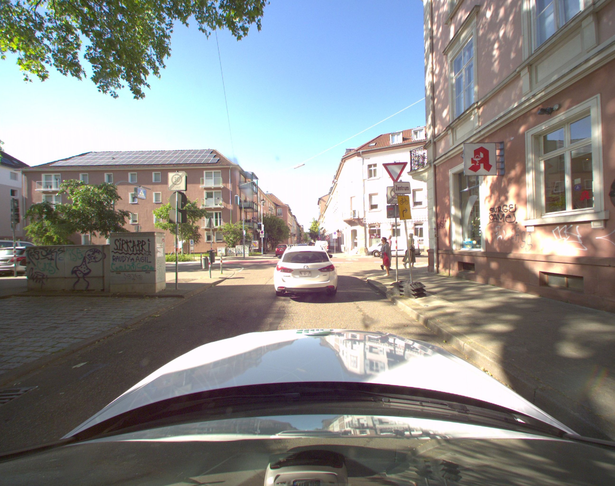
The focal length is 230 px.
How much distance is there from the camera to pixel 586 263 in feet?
13.4

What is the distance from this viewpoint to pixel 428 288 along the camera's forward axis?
21.3 feet

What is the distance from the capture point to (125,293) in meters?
6.99

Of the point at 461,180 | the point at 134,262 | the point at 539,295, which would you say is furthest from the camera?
the point at 461,180

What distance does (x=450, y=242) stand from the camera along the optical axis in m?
8.19

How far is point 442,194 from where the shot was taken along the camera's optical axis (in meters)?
8.57

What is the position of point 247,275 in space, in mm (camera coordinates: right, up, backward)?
(-3072, -1603, -11000)

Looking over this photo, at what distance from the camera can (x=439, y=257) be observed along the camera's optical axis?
8.82 m

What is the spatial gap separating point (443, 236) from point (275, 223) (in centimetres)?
3542

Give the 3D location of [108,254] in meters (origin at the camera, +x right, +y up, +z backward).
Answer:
(-6.49, -0.40, -7.33)

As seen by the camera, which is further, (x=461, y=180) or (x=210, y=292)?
(x=461, y=180)

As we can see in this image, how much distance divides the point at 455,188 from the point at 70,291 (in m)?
13.0

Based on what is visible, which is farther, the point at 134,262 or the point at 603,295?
the point at 134,262

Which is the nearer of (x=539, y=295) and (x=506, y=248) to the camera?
(x=539, y=295)

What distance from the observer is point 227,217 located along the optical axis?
31.7 metres

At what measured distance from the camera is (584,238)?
4.15 metres

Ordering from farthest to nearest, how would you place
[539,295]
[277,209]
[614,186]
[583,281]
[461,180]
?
[277,209] > [461,180] > [539,295] > [583,281] > [614,186]

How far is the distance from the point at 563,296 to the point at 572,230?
1268 mm

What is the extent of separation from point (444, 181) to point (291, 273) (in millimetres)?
6595

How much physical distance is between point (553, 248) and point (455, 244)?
10.6 feet

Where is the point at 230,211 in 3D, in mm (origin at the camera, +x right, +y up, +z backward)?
(-11192, 4093, -31695)

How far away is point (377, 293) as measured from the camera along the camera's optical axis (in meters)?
6.96

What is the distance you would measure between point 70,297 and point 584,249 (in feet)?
40.7
